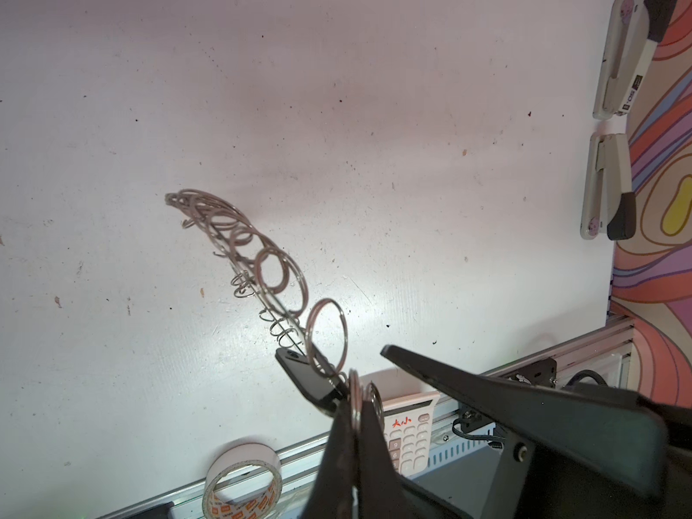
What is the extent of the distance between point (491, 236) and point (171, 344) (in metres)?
0.429

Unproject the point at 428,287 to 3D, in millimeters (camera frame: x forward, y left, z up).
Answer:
(402, -116, -36)

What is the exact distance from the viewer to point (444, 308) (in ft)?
1.369

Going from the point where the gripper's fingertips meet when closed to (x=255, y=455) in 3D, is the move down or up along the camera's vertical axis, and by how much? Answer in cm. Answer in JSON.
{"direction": "down", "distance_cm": 17.1}

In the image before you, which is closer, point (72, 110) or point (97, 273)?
point (72, 110)

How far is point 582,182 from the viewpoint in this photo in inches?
17.69

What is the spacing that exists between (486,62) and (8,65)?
0.476m

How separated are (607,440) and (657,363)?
70.4 centimetres

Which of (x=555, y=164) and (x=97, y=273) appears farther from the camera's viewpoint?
(x=555, y=164)

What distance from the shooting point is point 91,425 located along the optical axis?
1.024 ft

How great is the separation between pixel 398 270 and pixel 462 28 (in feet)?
0.939

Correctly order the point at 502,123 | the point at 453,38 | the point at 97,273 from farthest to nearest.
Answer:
the point at 502,123
the point at 453,38
the point at 97,273

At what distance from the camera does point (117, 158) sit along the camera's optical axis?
273 millimetres

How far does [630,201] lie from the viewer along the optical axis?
1.353 ft

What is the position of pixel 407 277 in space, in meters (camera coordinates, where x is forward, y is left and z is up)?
(0.389, -0.083, -0.022)

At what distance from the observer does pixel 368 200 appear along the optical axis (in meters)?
0.352

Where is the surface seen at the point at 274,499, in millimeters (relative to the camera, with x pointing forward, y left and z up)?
(365, 88, -277)

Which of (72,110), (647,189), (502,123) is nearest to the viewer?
(72,110)

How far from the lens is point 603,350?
21.52 inches

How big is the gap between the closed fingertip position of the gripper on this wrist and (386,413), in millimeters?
329

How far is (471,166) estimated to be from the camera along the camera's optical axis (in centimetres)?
38.5

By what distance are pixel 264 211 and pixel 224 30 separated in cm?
16.4

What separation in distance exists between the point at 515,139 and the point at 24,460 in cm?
66.1

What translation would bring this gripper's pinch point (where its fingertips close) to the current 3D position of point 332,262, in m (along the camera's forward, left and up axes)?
(0.260, 0.018, 0.047)

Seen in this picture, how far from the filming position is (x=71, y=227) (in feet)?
0.898

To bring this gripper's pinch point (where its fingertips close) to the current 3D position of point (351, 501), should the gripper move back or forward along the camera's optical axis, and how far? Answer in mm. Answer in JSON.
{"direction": "back", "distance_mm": 35}

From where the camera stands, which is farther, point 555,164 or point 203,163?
point 555,164
